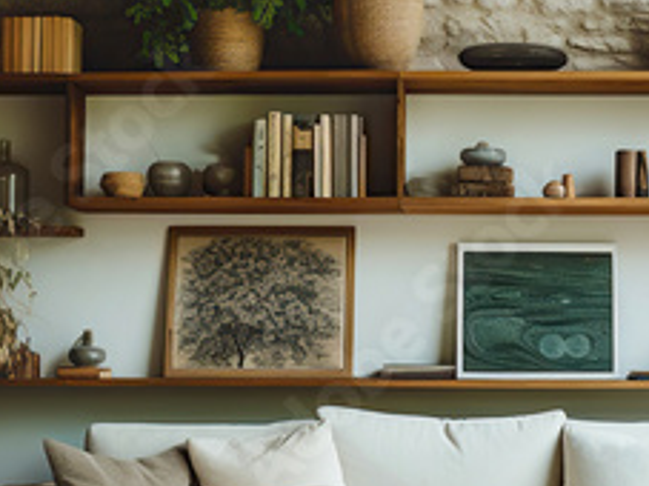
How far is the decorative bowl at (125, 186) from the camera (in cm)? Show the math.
Edge pixels: (100, 184), (145, 184)
Physical size: about 16.3 cm
Apparent size = 145 - 100 = 45 px
Focal length: about 1100 px
Depth = focal length * physical size / apparent size = 1100 * 16.3 / 45 = 398.4 cm
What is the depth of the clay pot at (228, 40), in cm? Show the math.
Edge pixels: (191, 40), (264, 40)
Physical size: about 25.8 cm
Apparent size = 264 - 191 = 73 px
Depth = focal length * physical size / apparent size = 1100 * 25.8 / 73 = 388.8 cm
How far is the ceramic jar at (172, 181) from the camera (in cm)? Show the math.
Edge pixels: (146, 179), (193, 179)
Physical size: about 16.9 cm
Apparent size = 193 - 146 = 47 px
Depth = focal length * physical size / apparent size = 1100 * 16.9 / 47 = 395.5 cm
